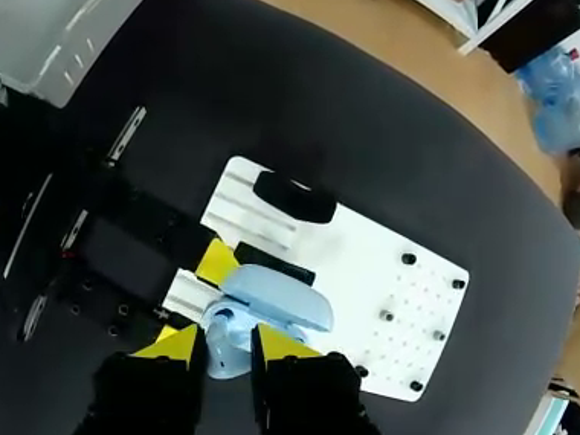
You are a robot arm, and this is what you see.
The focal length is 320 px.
> Find the distance between the case located at (281, 301) and the camera. (in centimeters) Just the number.
12.0
> What's the distance between the case located at (281, 301) and the earbud located at (223, 353)? (in centimeters) Just the number.
3.6
> Checking: how far is the earbud located at (223, 353) from my camera right now? (in centimeters) Just the number.
12.6
> What distance is pixel (281, 264) from the camera at? (in centimeters) Just the number.
26.2
> What depth would a depth sensor at the camera report for pixel (190, 161)? (in centimeters) Just the number.
28.0
